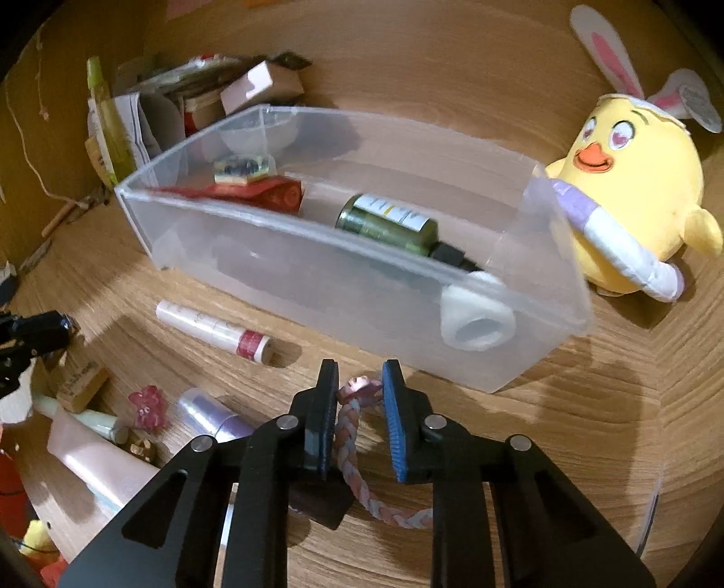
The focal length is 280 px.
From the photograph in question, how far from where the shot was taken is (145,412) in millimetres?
109

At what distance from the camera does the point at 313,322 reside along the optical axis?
147mm

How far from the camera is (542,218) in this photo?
136 mm

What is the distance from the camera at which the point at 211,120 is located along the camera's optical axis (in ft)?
0.816

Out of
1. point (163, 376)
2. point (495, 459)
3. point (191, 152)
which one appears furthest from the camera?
point (191, 152)

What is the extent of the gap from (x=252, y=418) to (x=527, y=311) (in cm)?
12.6

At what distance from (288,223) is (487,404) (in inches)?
5.04

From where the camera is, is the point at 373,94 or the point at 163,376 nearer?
the point at 163,376

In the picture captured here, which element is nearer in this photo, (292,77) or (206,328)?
(206,328)

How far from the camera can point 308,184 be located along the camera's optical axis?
25.1cm

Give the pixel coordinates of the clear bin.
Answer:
[317, 271]

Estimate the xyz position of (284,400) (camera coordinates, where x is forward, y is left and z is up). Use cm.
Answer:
(12.9, 3.5, -4.9)

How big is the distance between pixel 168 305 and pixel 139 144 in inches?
9.03

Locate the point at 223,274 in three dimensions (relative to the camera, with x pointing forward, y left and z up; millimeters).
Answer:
(147, 76, 15)

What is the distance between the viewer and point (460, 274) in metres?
0.082

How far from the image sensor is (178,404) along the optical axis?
0.114 metres

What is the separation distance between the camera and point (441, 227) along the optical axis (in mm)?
218

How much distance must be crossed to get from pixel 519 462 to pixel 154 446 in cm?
16.0
